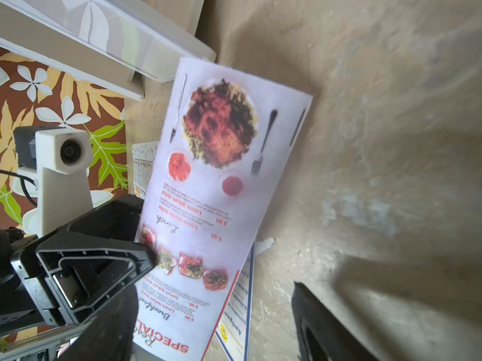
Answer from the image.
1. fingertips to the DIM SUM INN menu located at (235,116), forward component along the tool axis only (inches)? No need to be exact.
The approach-axis offset between the TCP and the DIM SUM INN menu located at (235,116) is 2 in.
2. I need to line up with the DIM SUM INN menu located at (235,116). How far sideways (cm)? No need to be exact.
Taken left-right from the claw, the DIM SUM INN menu located at (235,116) is located 1 cm to the right.
